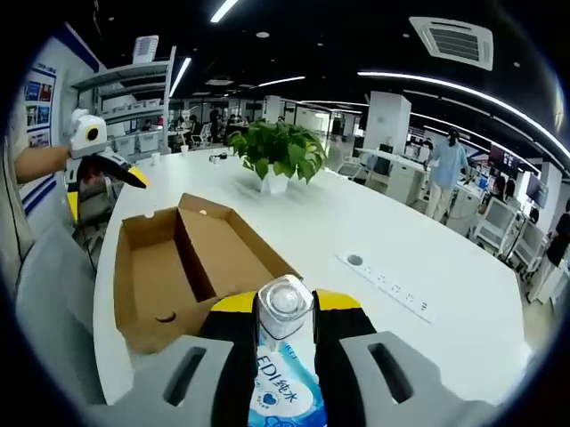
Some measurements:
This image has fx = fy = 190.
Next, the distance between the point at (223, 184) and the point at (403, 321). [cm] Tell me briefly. approx 81 centimetres
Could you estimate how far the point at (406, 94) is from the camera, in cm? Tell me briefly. Roughly 382 centimetres.
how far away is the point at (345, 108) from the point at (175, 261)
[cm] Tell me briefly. Best guess: 638 centimetres.
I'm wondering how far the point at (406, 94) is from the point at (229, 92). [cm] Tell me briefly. approx 578 centimetres
